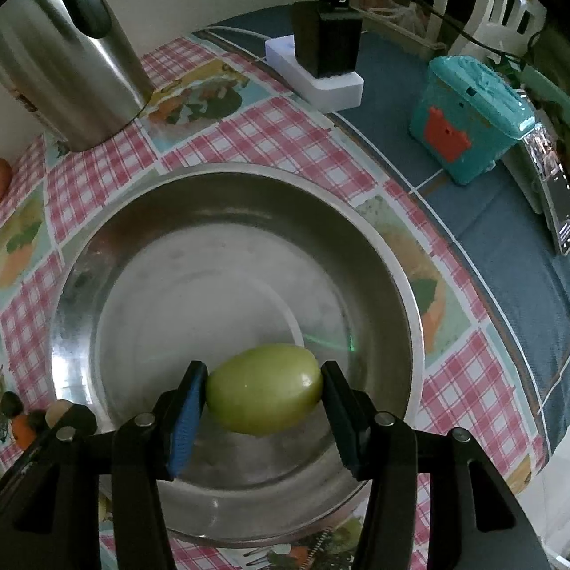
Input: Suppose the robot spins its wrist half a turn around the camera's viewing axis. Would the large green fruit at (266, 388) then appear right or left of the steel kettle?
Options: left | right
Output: left
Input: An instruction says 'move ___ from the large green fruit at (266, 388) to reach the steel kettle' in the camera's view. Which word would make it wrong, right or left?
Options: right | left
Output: right
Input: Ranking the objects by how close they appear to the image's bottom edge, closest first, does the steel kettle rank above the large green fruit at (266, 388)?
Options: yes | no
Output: no
